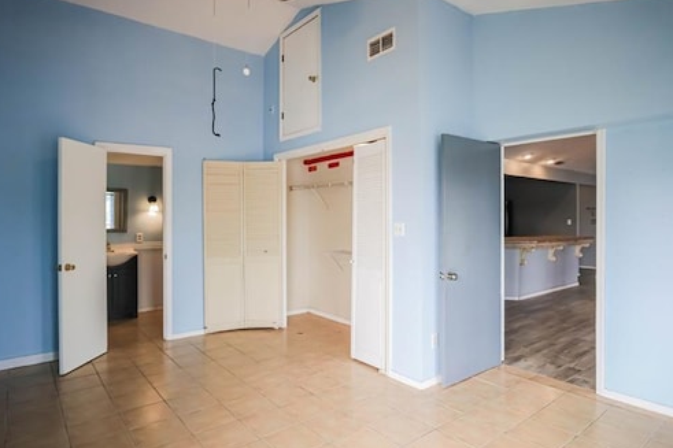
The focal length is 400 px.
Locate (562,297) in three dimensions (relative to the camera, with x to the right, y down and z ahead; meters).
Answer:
(3.86, 1.26, 6.67)

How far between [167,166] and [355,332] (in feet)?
9.35

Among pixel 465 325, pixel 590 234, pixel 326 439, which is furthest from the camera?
pixel 590 234

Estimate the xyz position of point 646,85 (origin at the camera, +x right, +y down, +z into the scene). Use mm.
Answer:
(2141, -955, 2660)

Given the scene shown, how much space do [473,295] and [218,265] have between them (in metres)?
3.03

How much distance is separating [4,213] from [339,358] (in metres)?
3.44

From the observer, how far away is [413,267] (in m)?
3.36

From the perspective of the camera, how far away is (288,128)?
4.86 meters

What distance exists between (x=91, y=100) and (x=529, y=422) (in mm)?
4951

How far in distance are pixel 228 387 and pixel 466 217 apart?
2.48 metres

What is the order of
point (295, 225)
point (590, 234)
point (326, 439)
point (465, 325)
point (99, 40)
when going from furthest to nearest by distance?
1. point (590, 234)
2. point (295, 225)
3. point (99, 40)
4. point (465, 325)
5. point (326, 439)

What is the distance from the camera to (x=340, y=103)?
4.07 m

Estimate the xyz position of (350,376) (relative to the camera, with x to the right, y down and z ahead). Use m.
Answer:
(0.13, 1.36, 3.60)

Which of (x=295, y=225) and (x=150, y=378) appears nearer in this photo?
(x=150, y=378)

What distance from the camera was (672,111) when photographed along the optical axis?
257cm

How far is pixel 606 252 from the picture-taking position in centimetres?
303

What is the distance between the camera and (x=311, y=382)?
3466 mm

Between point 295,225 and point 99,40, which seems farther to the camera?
point 295,225

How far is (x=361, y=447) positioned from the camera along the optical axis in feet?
8.08

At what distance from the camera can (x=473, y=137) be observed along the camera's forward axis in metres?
3.64

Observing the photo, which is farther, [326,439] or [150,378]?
[150,378]

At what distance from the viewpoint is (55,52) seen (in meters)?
4.11

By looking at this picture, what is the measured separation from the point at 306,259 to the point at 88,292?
2741mm
